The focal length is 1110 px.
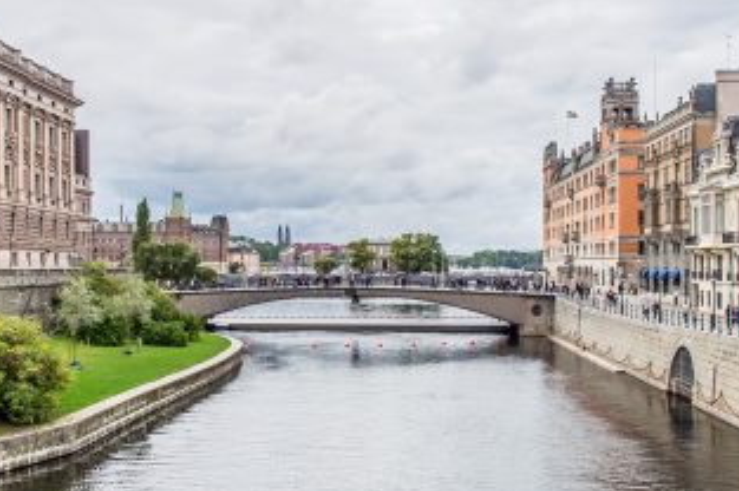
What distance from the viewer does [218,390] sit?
2762 inches

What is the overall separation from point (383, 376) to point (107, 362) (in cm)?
1939

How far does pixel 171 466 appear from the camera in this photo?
4386 centimetres

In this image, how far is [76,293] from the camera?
7893 centimetres

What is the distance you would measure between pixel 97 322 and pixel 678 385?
132 feet

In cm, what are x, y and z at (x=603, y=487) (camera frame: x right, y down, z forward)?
(828, 858, 3919)

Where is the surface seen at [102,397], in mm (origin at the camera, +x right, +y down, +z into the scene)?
(-13428, 7680, 55920)

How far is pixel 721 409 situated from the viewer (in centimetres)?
5524

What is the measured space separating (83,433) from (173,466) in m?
6.34

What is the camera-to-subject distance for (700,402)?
59267 millimetres

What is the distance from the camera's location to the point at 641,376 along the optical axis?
7426 cm

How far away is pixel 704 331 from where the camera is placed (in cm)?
5948

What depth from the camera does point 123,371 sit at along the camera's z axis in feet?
219

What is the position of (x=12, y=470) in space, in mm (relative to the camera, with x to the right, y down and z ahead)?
(-13566, 8590, 42196)

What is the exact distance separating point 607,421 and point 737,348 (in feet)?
24.1

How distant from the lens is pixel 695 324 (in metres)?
63.4
